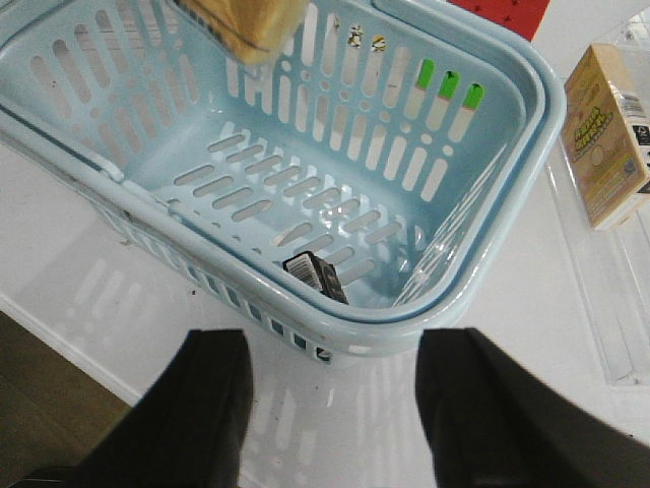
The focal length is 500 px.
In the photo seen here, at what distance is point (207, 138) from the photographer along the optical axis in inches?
19.08

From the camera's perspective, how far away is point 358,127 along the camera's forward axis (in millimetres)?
425

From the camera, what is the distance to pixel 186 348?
10.1cm

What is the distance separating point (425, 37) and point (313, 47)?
9.6cm

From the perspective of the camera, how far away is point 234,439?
9.2 cm

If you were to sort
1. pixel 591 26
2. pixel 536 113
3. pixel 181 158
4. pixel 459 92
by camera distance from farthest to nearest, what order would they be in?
1. pixel 591 26
2. pixel 181 158
3. pixel 459 92
4. pixel 536 113

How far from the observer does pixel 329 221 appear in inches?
17.69

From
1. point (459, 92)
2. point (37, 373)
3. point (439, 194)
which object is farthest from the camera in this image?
point (37, 373)

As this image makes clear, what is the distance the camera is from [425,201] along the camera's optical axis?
1.451 ft

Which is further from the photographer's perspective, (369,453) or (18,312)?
(18,312)

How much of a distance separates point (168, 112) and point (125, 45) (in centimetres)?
8.1

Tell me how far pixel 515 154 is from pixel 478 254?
0.07m

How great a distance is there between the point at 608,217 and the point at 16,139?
453 millimetres

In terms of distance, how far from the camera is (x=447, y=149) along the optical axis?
0.39m

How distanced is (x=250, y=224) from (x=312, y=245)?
58mm

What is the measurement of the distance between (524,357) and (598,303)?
89 millimetres

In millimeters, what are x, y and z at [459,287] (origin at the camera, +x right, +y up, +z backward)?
(62, -25, -226)

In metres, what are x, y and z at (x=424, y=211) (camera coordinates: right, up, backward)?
(0.092, 0.018, -0.448)

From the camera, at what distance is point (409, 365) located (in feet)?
1.31

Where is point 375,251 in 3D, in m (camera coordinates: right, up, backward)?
(0.047, -0.017, -0.438)

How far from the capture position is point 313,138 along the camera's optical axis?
467 mm

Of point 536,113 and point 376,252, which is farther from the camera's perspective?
point 376,252

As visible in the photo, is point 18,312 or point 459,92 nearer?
point 459,92
